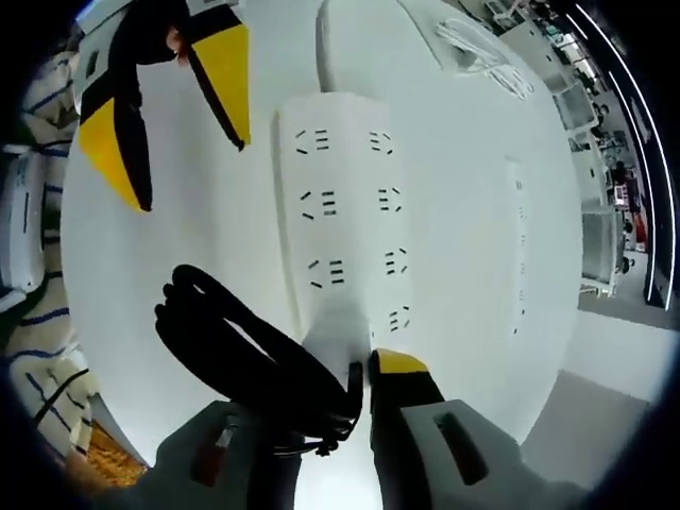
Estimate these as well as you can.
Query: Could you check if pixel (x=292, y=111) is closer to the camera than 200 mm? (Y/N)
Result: Y.
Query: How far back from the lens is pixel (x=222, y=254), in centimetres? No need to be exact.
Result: Estimated at 15 cm.
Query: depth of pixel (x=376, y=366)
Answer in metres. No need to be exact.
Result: Maybe 0.09 m.
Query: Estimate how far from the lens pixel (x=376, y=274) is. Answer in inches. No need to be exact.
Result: About 6 in from the camera.
